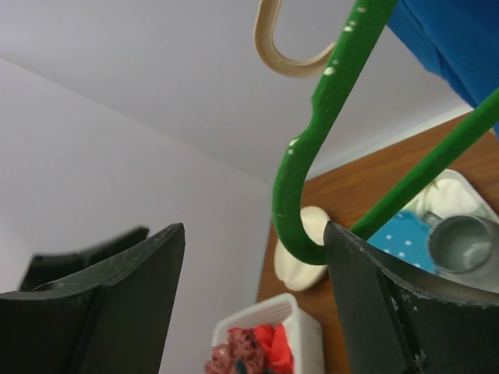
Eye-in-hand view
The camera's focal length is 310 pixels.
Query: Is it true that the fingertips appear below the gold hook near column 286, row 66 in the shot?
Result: Yes.
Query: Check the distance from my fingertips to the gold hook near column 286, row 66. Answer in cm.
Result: That's about 17.8 centimetres.
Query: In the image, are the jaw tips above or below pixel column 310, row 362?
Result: The jaw tips appear above pixel column 310, row 362 in the image.
